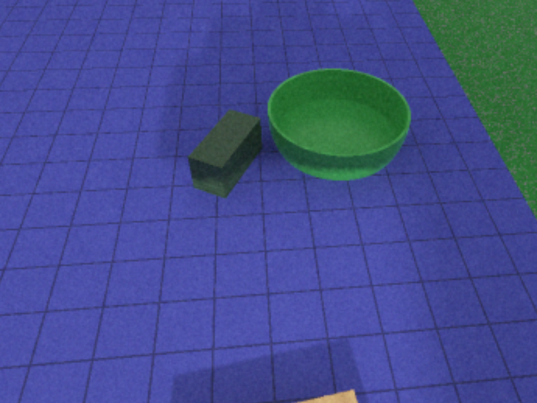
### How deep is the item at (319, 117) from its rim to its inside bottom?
Approximately 0.022 meters.

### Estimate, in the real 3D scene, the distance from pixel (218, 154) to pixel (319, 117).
Approximately 0.092 meters.

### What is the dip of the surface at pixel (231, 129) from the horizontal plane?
Approximately 0 deg.

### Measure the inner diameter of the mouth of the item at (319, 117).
Approximately 0.088 meters.

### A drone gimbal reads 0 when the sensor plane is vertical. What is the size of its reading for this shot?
Approximately 48 deg.

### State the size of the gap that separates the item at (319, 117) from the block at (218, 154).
Approximately 0.005 meters.

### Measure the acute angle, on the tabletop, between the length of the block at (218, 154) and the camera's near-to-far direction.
Approximately 27 deg.

